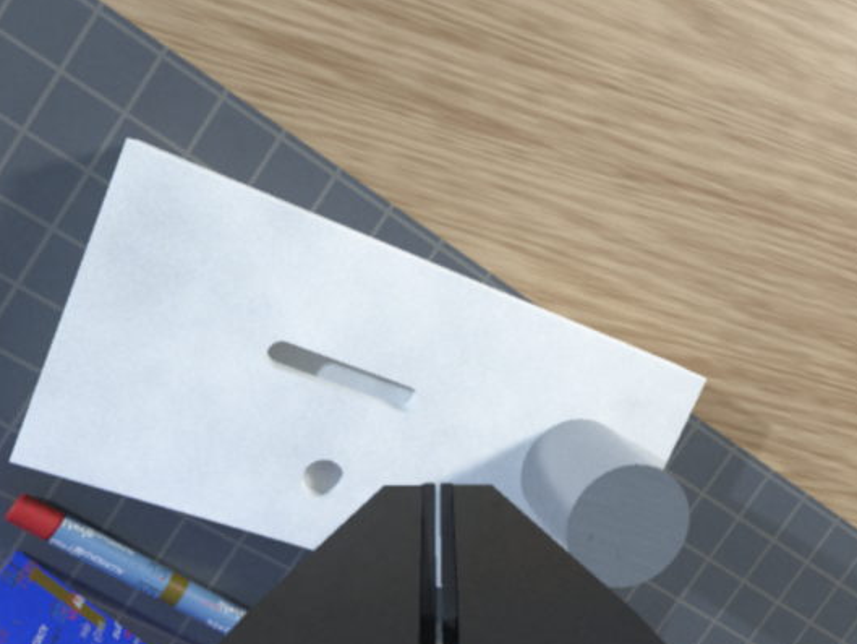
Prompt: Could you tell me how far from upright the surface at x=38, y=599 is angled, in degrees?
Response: 0 degrees

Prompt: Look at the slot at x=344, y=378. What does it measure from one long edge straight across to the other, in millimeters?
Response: 8 mm

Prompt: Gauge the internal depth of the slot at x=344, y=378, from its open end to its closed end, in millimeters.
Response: 8 mm

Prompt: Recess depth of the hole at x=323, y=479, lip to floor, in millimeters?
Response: 6 mm

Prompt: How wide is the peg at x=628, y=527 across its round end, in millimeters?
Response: 35 mm

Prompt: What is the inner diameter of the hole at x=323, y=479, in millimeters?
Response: 12 mm

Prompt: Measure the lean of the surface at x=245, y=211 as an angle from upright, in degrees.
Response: 90 degrees

